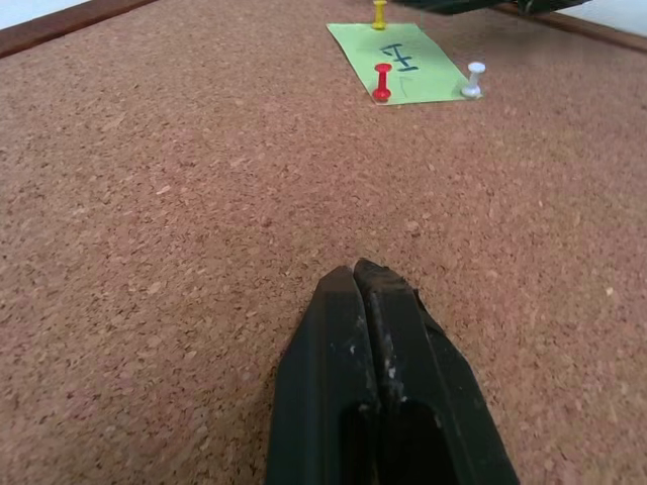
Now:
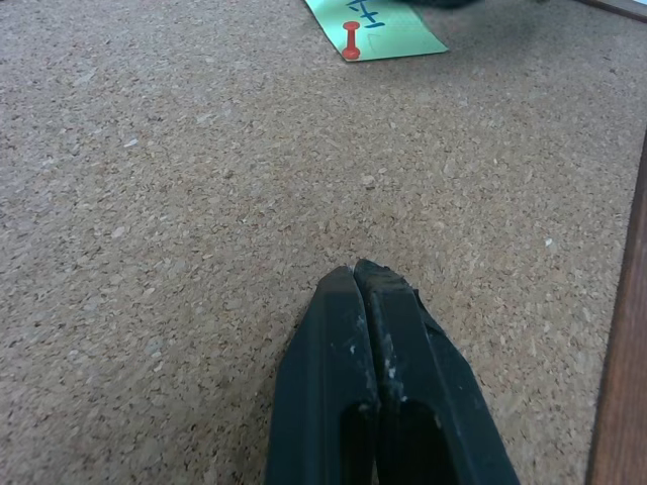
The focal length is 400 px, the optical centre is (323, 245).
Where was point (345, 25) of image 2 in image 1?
[376, 67]
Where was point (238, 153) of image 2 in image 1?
[275, 199]
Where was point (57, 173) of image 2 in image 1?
[88, 223]
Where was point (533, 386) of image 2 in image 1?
[620, 460]
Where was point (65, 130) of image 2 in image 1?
[95, 178]
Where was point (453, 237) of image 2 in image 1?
[508, 288]
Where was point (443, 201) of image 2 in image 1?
[493, 248]
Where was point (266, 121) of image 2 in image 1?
[301, 165]
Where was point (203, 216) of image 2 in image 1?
[244, 269]
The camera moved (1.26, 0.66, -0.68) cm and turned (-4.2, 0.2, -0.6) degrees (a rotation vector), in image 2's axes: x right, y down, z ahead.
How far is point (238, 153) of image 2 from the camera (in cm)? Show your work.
Match in image 1: (275, 199)
Lens distortion: small
Corrected for the turn = (275, 199) rotated by (4.2, -0.2, 0.6) degrees = (274, 168)
Disparity in x = 274 - 238 = 36 px
Pixels from centre = 274 - 323 = -49 px
Depth = (focal length * move right - pixels from centre * move ahead) / disparity = (400 * 1.26 - (-49) * (-0.68)) / 36 = (504 - 33.32) / 36 = 470.68 / 36 = 13.1 cm
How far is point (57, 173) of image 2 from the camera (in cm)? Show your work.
Match in image 1: (88, 223)
Lens distortion: small
Corrected for the turn = (88, 223) rotated by (4.2, -0.2, 0.6) degrees = (85, 191)
Disparity in x = 85 - 57 = 28 px
Pixels from centre = 85 - 323 = -238 px
Depth = (focal length * move right - pixels from centre * move ahead) / disparity = (400 * 1.26 - (-238) * (-0.68)) / 28 = (504 - 161.84) / 28 = 342.16 / 28 = 12.2 cm
